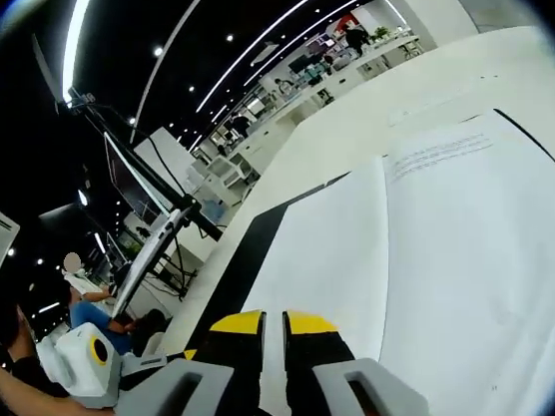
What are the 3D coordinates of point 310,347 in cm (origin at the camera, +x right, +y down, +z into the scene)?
(1.4, 5.6, 7.1)

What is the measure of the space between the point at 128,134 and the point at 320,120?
4179 mm

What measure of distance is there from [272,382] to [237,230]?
0.368 metres

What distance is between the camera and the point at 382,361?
0.292 ft

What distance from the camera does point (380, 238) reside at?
0.165 meters

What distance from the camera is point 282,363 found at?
13.9 centimetres

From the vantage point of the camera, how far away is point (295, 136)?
2.668 feet

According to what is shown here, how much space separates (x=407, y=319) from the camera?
0.099 meters

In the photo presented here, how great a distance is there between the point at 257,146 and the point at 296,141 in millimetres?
1925

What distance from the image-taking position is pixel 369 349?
0.102 metres

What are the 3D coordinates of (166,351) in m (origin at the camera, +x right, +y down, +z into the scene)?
(-0.207, 0.267, 0.285)

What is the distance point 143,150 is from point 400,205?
4.781m

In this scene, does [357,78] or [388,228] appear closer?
[388,228]

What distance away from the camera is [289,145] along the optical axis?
756 mm

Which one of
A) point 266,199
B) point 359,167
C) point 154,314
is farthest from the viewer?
point 154,314

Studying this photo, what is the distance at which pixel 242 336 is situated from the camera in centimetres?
7.3

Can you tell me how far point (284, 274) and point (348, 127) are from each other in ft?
1.277

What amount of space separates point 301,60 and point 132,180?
5.525 metres

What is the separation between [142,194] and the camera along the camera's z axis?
39.8 cm

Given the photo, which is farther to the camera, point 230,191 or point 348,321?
point 230,191

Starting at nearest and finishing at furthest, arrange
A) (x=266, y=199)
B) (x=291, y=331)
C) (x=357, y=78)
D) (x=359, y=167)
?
(x=291, y=331) < (x=359, y=167) < (x=266, y=199) < (x=357, y=78)

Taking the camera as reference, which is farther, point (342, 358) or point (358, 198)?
point (358, 198)

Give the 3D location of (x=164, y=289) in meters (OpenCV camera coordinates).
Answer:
(-0.927, 0.661, 1.452)
